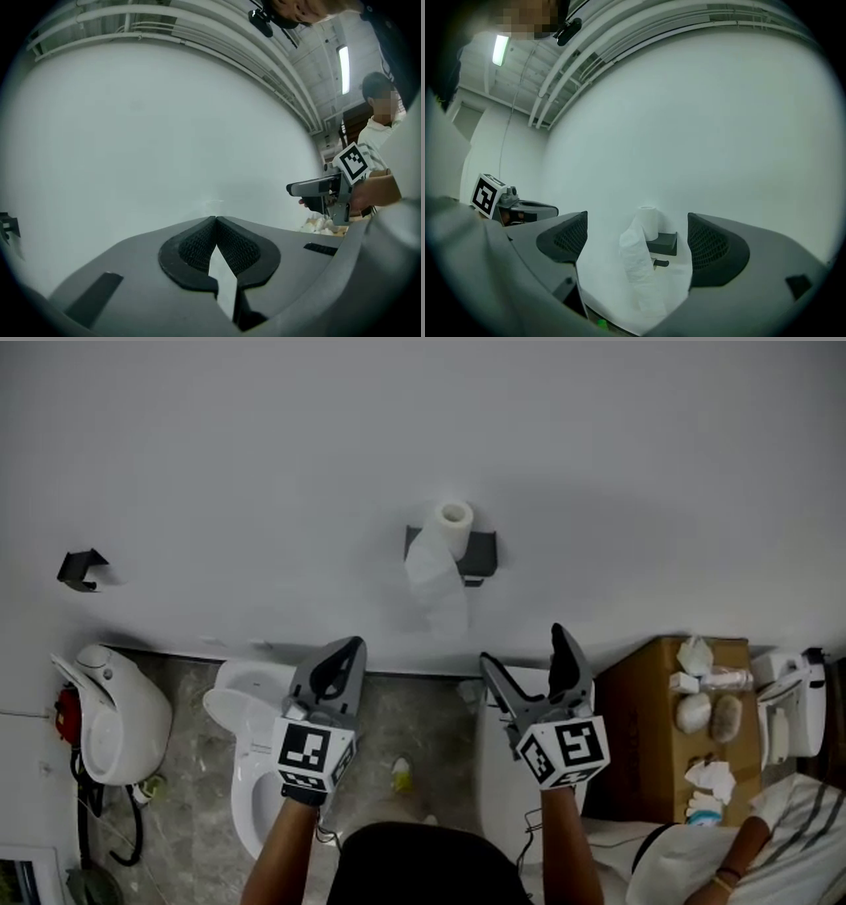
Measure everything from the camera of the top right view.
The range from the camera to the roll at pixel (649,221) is 29cm.
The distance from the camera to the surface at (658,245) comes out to 23cm.
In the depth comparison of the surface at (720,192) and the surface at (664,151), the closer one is the surface at (720,192).
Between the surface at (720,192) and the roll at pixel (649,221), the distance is 24cm.
